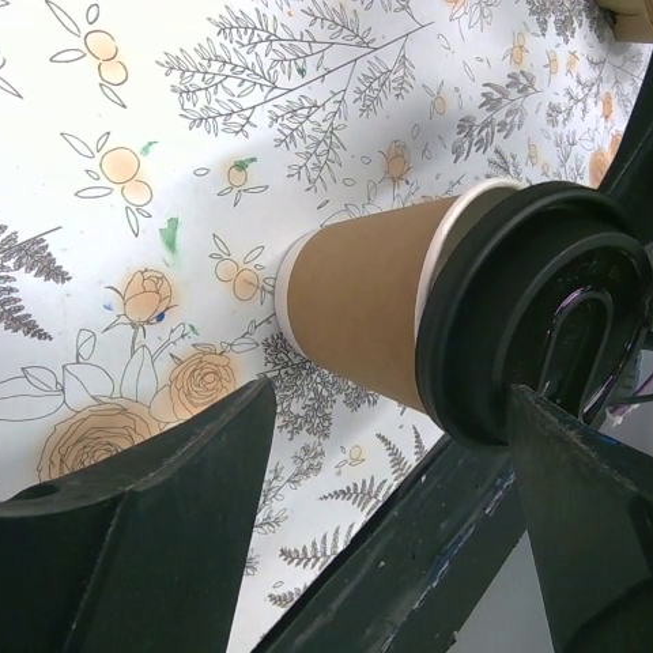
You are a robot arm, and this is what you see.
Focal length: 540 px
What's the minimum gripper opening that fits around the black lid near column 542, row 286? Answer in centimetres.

8.3cm

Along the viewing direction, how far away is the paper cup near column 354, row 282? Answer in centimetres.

17.7cm

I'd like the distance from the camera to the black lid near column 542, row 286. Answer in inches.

5.5in

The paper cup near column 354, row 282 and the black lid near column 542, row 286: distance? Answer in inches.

2.5in

